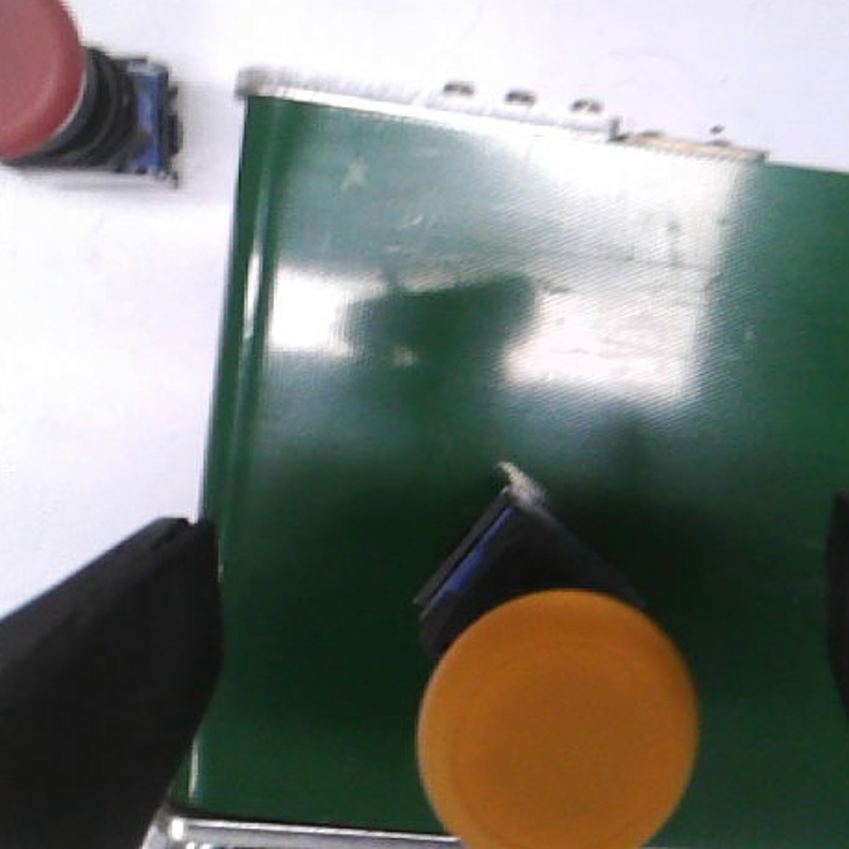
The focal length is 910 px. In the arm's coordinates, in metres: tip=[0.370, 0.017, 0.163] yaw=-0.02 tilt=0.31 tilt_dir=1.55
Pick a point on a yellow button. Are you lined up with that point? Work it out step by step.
Yellow button: pixel (559, 709)
Going straight down, the gripper lands at: (518, 626)
Offset right in the picture ≈ 0.005 m
Offset up in the picture ≈ -0.009 m
Picture right, in the arm's axes = (cos(yaw), sin(yaw)) = (cos(-0.02), sin(-0.02)) = (1.000, -0.020)
Picture up, in the arm's axes = (-sin(yaw), cos(yaw)) = (0.020, 1.000)
Move = offset right * picture right + offset up * picture up = 0.005 * (1.000, -0.020) + (-0.009) * (0.020, 1.000) = (0.005, -0.009) m
Target = tip + move = (0.370, 0.017) + (0.005, -0.009) = (0.375, 0.008) m
Length of the move = sqrt(0.005^2 + (-0.009)^2) = 0.010 m
Lined up (within 0.02 m)? 0.010 < 0.02, so yes
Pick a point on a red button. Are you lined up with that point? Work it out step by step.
Red button: pixel (4, 43)
Going straight down, the gripper lands at: (518, 626)
Offset right in the picture ≈ -0.102 m
Offset up in the picture ≈ 0.089 m
Picture right, in the arm's axes = (cos(yaw), sin(yaw)) = (cos(-0.02), sin(-0.02)) = (1.000, -0.020)
Picture up, in the arm's axes = (-sin(yaw), cos(yaw)) = (0.020, 1.000)
Move = offset right * picture right + offset up * picture up = -0.102 * (1.000, -0.020) + 0.089 * (0.020, 1.000) = (-0.100, 0.091) m
Target = tip + move = (0.370, 0.017) + (-0.100, 0.091) = (0.270, 0.108) m
Length of the move = sqrt((-0.100)^2 + 0.091^2) = 0.135 m
Lined up (within 0.02 m)? 0.135 >= 0.02, so no
